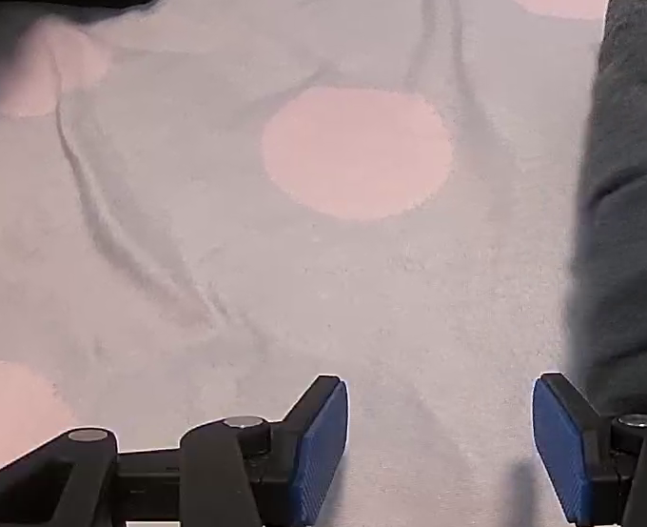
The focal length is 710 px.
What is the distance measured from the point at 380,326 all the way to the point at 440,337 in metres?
0.018

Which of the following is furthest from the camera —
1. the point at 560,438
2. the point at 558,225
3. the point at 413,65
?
the point at 413,65

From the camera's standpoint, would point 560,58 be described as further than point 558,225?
Yes

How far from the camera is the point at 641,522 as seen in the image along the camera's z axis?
0.232 feet

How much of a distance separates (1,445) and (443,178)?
17.2 cm

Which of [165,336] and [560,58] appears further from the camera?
[560,58]

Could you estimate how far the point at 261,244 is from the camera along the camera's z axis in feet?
0.754

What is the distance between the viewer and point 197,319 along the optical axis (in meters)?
0.211

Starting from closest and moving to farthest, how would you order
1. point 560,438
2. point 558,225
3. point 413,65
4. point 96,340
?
point 560,438
point 96,340
point 558,225
point 413,65

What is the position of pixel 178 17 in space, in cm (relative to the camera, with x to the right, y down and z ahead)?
(-7.3, -11.5, 32.0)

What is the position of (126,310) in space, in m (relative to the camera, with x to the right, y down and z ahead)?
(-0.061, 0.015, 0.213)

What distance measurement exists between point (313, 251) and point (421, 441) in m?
0.073

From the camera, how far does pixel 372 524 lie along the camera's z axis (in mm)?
170

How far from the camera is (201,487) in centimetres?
8.7

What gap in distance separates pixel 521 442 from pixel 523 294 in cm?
5.2

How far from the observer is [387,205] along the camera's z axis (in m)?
0.240

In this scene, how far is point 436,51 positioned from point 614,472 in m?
0.243

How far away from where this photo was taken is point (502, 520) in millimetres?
169

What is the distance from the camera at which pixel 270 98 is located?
27.8 centimetres

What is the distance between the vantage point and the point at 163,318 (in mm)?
212

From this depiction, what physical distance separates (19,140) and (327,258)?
0.457 feet

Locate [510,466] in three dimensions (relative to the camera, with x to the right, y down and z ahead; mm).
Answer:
(49, 55, 179)
